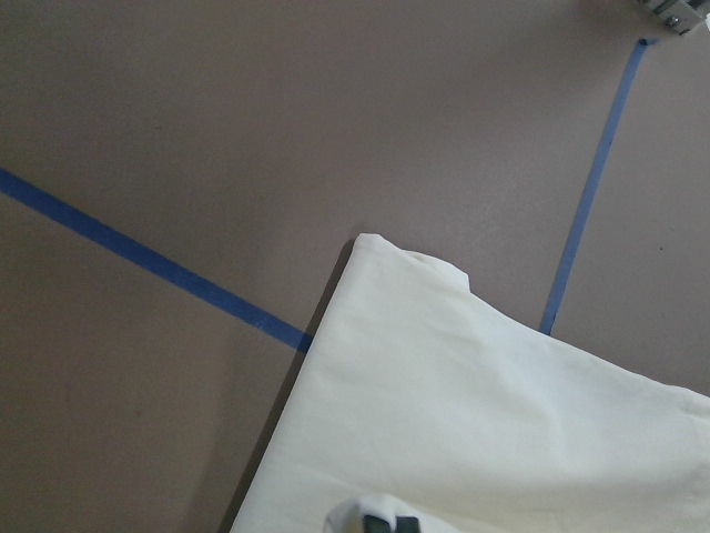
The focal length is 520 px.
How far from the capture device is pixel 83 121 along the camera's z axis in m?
0.267

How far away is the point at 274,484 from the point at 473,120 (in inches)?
10.19

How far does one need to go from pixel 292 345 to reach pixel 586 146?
26.4 cm

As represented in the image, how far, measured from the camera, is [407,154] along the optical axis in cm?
32.8

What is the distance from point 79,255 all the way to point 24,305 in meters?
0.033

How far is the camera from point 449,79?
0.351m

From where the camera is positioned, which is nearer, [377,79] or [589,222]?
[377,79]

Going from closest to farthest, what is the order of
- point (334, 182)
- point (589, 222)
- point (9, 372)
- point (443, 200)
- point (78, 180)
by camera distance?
point (9, 372) < point (78, 180) < point (334, 182) < point (443, 200) < point (589, 222)

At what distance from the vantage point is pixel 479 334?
12.57 inches

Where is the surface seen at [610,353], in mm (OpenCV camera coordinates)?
(174, 57, 352)

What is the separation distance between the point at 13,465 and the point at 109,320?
0.244 ft

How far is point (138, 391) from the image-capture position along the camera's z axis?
251mm

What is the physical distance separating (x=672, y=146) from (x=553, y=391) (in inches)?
9.25

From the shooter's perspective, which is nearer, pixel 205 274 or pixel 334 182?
pixel 205 274

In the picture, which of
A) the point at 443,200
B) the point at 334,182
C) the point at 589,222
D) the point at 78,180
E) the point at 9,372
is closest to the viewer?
the point at 9,372

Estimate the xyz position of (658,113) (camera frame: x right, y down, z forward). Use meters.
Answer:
(0.244, -0.125, 0.414)

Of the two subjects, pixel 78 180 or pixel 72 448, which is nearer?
pixel 72 448

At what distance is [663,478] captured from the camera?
0.339 metres

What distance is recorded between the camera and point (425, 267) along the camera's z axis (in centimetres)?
31.6

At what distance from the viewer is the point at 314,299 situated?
290 millimetres

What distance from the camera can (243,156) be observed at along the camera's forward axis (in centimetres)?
29.2

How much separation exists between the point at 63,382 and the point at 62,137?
4.83 inches

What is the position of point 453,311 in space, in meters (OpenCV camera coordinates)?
(0.060, 0.026, 0.317)
